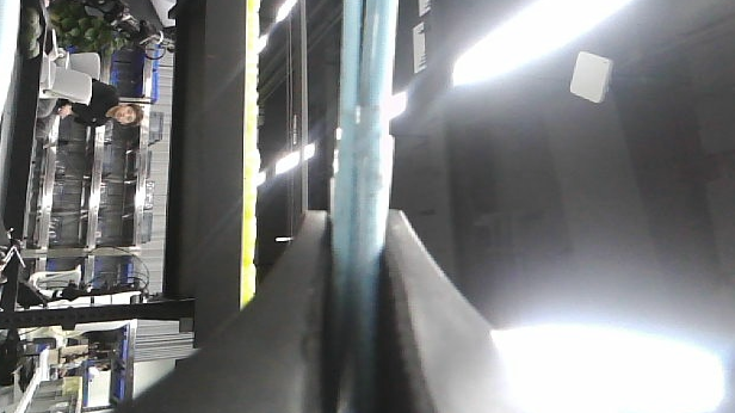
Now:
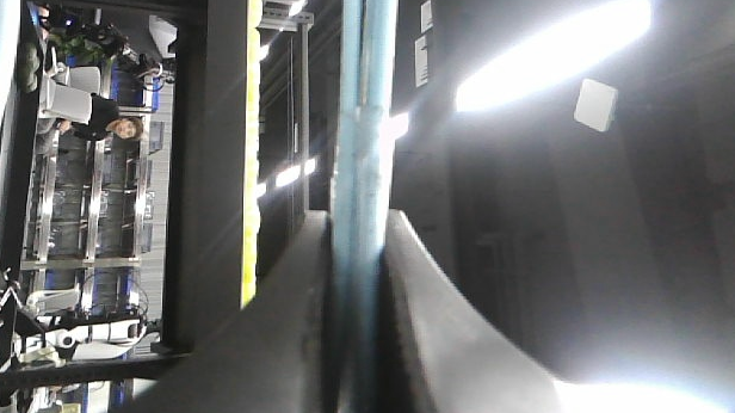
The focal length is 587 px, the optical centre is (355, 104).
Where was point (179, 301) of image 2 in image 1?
[181, 255]
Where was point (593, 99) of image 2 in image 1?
[588, 72]
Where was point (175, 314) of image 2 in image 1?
[177, 269]
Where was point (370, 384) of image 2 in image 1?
on the gripper
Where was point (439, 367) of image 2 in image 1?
on the gripper
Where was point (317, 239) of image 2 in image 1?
on the gripper
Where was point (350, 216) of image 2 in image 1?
moved
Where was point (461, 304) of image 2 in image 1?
on the gripper
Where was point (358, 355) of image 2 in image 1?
on the gripper
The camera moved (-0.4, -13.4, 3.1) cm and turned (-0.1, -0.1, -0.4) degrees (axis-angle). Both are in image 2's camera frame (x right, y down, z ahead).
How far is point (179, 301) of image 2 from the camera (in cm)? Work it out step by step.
Same point in image 1: (181, 255)
Lens distortion: small
With the camera's turn undone = (181, 255) rotated by (0.1, 0.1, 0.4) degrees = (181, 253)
Shift in y = 253 − 301 = -48 px
Pixels from centre = 253 − 104 = 149 px
Depth = (focal length × move down − pixels from centre × move ahead) ÷ shift = (587 × (-13.4) − 149 × 3.1) ÷ (-48) = (-7865.8 − 461.9) ÷ (-48) = -8327.7 ÷ (-48) = 173.5 cm
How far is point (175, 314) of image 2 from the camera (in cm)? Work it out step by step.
Same point in image 1: (177, 269)
Lens distortion: small
With the camera's turn undone = (177, 269) rotated by (0.1, 0.1, 0.4) degrees = (177, 267)
Shift in y = 267 − 314 = -47 px
Pixels from centre = 267 − 104 = 163 px
Depth = (focal length × move down − pixels from centre × move ahead) ÷ shift = (587 × (-13.4) − 163 × 3.1) ÷ (-47) = (-7865.8 − 505.3) ÷ (-47) = -8371.1 ÷ (-47) = 178.1 cm
